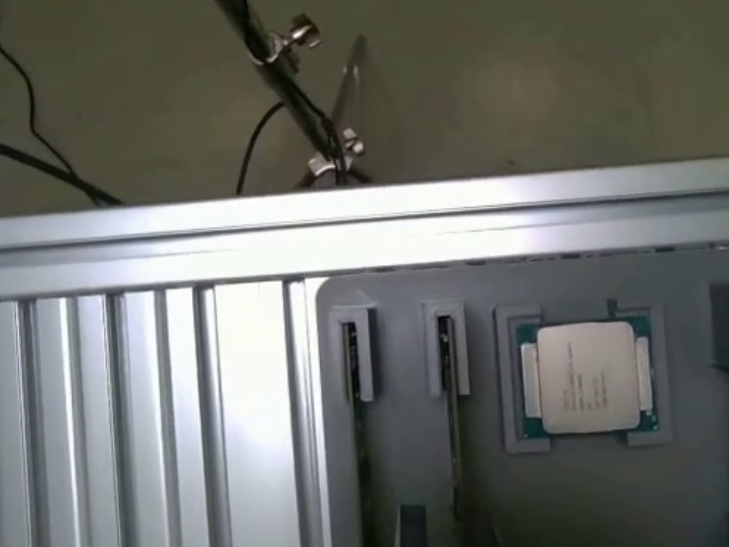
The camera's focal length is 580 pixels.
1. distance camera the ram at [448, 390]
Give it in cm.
21.8 cm
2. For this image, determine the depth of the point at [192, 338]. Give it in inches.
9.9 in
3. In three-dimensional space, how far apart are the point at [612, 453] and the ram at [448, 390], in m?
0.075 m
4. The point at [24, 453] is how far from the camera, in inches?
9.9 in
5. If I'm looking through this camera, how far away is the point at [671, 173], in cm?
24.0 cm
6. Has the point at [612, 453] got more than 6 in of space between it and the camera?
yep
